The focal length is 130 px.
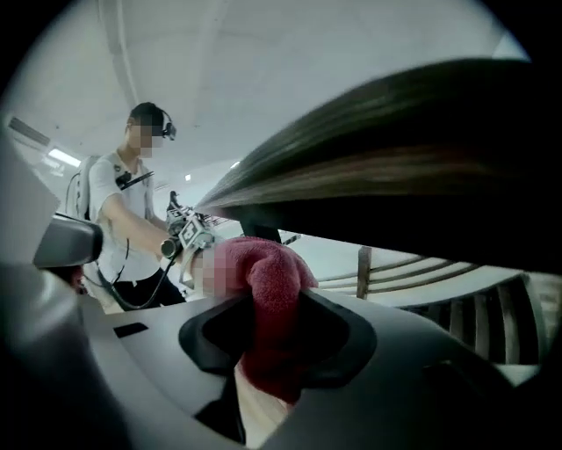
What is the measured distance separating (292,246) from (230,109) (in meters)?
4.362

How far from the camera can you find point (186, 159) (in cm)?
349.1

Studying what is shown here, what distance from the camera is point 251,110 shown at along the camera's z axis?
3.507 metres

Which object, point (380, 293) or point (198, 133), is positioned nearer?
point (380, 293)

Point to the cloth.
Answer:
(268,272)

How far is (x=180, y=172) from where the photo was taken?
3.552 metres

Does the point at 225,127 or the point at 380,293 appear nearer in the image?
the point at 380,293

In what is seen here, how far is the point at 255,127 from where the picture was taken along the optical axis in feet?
13.668

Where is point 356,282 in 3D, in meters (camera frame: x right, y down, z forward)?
(1.321, 0.993, 1.947)

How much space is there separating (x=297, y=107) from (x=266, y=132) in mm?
1448

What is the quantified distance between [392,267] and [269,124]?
5465mm

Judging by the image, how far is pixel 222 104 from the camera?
111.61 inches

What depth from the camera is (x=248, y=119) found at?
150.09 inches

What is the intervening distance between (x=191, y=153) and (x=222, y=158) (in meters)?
1.052

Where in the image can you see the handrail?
[394, 170]

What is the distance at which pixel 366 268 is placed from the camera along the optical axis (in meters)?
1.624

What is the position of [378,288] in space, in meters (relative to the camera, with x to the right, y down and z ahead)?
(1.536, 0.997, 1.635)

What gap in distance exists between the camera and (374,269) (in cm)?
163.0

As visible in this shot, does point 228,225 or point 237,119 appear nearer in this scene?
point 237,119
